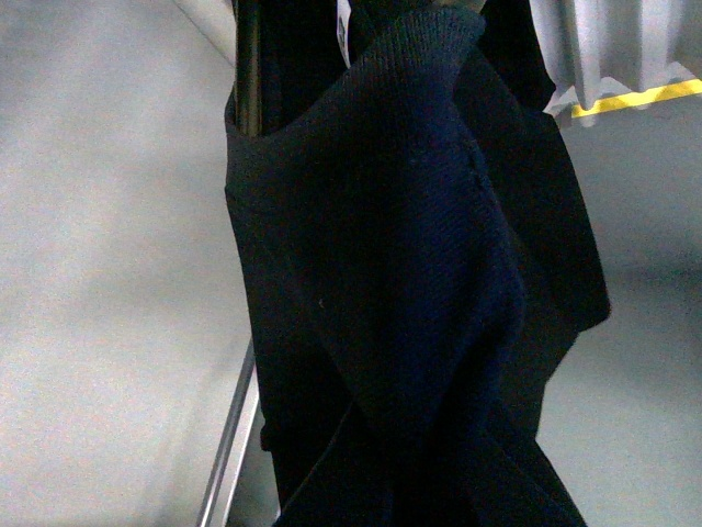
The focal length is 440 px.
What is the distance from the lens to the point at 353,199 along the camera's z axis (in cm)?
6.8

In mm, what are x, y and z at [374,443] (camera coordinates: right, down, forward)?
(3, 24, 61)

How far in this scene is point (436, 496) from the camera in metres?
0.063

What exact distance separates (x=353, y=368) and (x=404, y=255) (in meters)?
0.020

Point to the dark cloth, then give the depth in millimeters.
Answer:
[406,276], 63 millimeters

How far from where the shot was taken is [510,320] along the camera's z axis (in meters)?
0.065

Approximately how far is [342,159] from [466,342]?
3.4 cm

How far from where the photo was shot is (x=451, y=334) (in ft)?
0.207

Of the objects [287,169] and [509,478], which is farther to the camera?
[287,169]

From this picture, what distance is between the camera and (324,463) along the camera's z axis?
0.200 feet

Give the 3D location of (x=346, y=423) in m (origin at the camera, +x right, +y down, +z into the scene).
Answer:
(-0.001, 0.022, 0.063)

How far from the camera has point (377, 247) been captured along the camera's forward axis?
0.065 meters

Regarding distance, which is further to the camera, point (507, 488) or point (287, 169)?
point (287, 169)

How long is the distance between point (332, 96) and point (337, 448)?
0.054 meters

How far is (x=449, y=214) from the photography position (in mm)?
63

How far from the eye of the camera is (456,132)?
6.4 centimetres

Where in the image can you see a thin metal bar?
[228,440]
